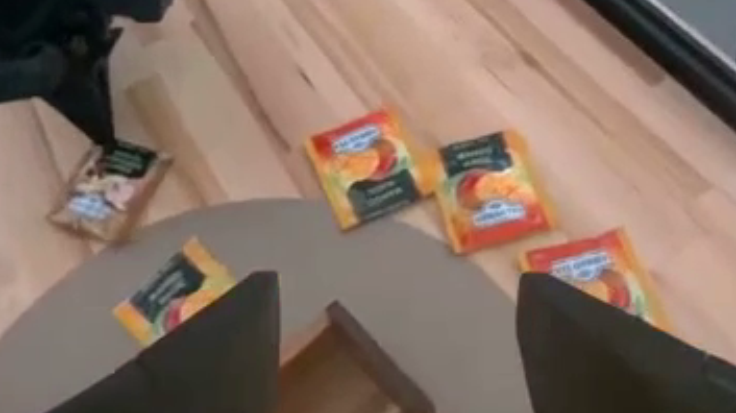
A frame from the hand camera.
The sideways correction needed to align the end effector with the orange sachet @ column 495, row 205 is 0.082 metres right.
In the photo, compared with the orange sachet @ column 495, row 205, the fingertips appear lower.
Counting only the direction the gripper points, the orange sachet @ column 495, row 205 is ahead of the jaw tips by 0.288 metres.
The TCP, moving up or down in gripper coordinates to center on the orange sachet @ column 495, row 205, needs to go 0.101 metres down.
